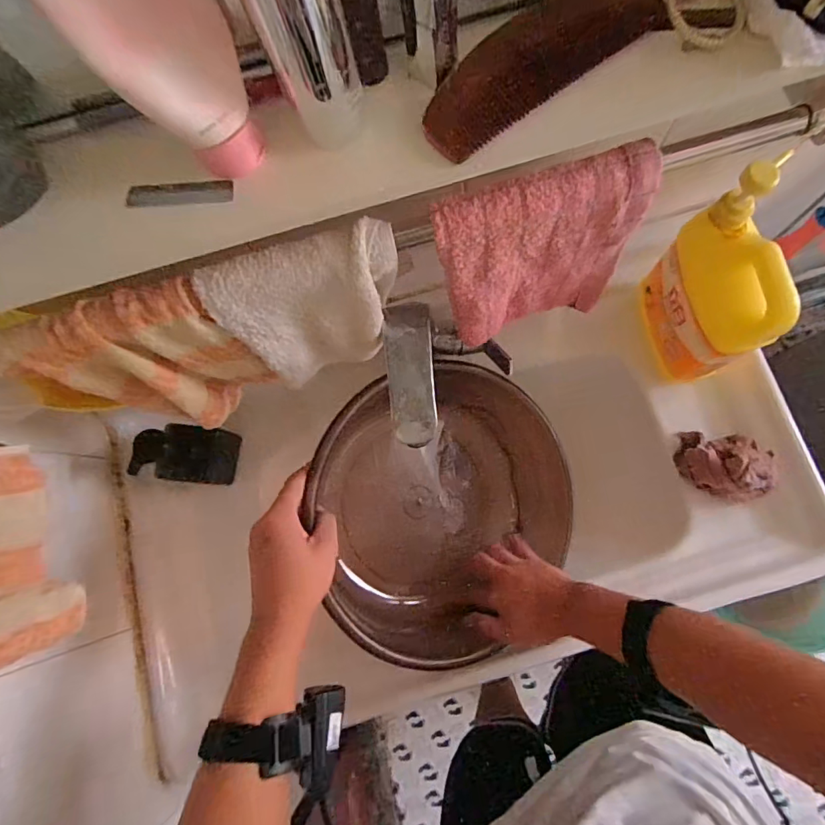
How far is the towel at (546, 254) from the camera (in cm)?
41.8
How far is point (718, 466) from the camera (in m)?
0.55
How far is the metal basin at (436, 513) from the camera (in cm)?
59.0
